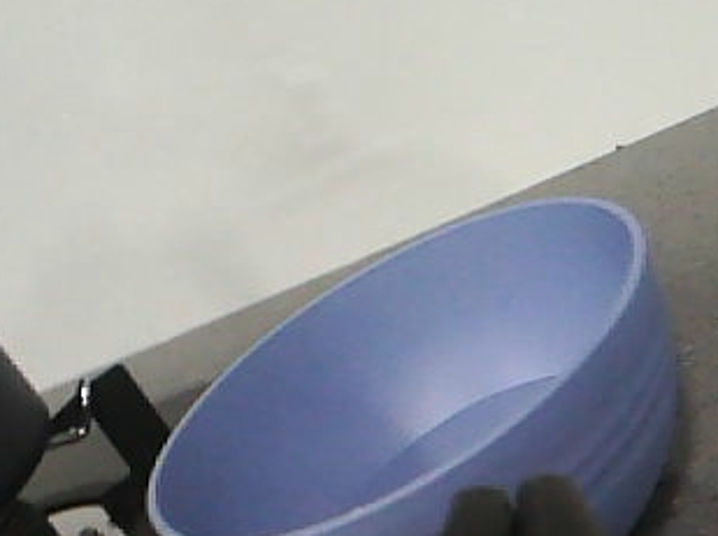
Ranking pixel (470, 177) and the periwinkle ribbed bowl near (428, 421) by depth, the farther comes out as pixel (470, 177).
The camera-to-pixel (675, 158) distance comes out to 51.3cm.
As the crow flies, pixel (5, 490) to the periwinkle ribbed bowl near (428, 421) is 13.7cm.
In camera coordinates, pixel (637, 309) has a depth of 26.1cm.
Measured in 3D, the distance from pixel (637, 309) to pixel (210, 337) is 41.5cm.
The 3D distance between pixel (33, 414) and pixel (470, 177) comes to 26.5cm.
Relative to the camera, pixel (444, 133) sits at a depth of 58.8cm.
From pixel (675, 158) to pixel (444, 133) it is 12.8cm.
